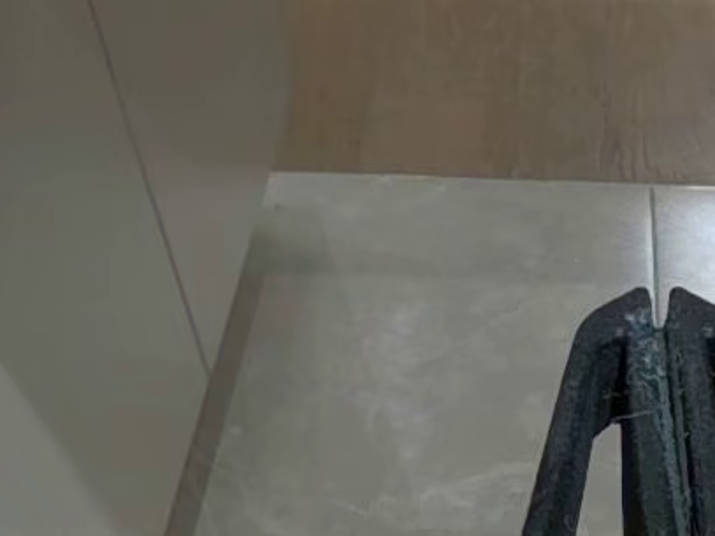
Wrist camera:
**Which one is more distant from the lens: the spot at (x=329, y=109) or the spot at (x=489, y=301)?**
The spot at (x=329, y=109)

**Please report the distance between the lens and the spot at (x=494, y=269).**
Approx. 43.5 inches

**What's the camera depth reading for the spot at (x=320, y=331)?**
Approx. 42.2 inches

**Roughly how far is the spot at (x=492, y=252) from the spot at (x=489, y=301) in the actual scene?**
Approx. 2.7 inches

